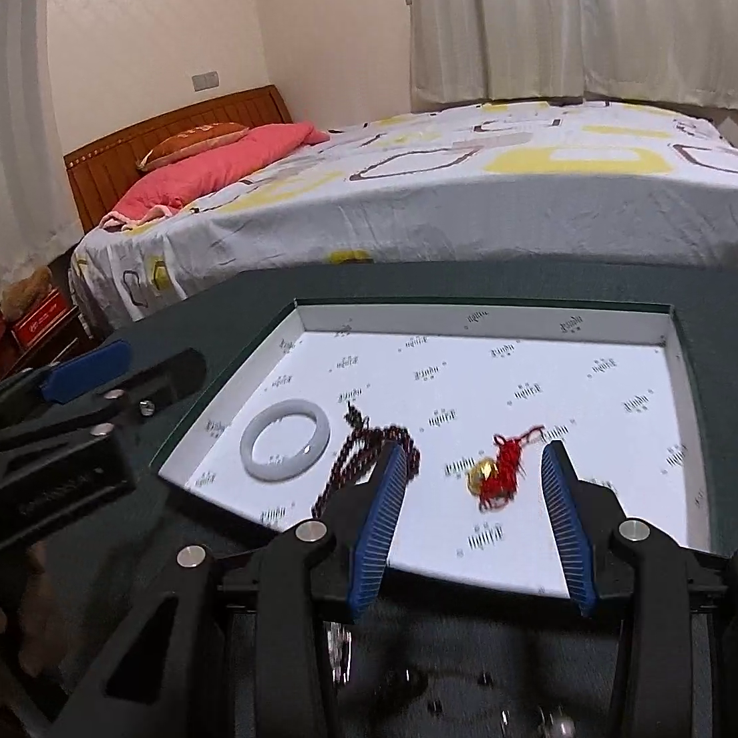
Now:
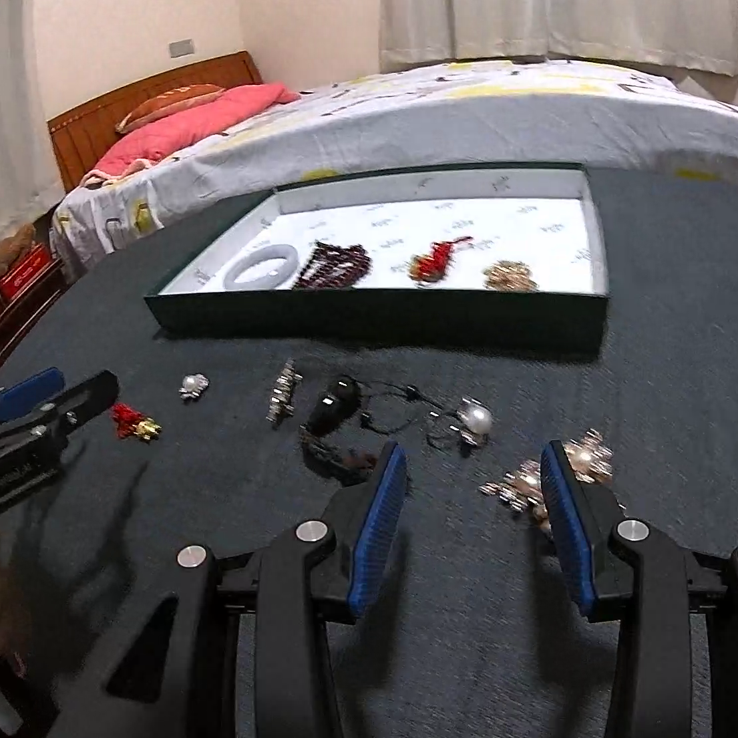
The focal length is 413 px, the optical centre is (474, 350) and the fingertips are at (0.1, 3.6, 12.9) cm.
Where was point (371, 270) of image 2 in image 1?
[420, 467]
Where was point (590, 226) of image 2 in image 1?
[680, 399]
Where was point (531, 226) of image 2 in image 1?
[611, 399]
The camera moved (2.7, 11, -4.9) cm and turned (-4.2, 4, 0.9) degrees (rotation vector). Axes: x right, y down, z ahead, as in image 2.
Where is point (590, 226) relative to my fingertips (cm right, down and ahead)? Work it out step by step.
In image 1: (680, 399)
Lens distortion: too large to triangulate
Estimated depth ≈ 28.1 cm
Right of the camera ≈ 8.4 cm
Down from the camera ≈ -9.0 cm
From the fingertips = (right, down, depth) - fingertips = (8.4, -9.0, 28.1) - (0.1, 3.6, 12.9) = (8.3, -12.6, 15.2) cm
Would the fingertips close on that exact spot? no
